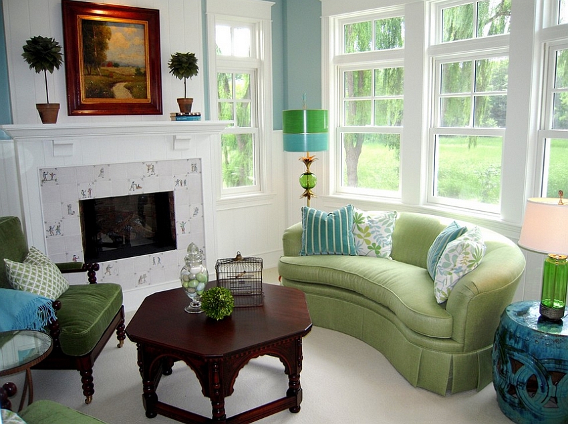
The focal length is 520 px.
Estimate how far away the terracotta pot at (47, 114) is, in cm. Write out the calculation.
Opposite edges: (35, 106), (60, 106)
Real size ≈ 18.6 cm
Size in pixels = 60 − 35 = 25 px
Depth = focal length × real size / size in pixels = 520 × 18.6 / 25 = 386.9 cm
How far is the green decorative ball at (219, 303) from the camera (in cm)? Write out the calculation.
Opposite edges: (218, 286), (218, 320)
Real size ≈ 19.7 cm
Size in pixels = 320 − 286 = 34 px
Depth = focal length × real size / size in pixels = 520 × 19.7 / 34 = 301.3 cm
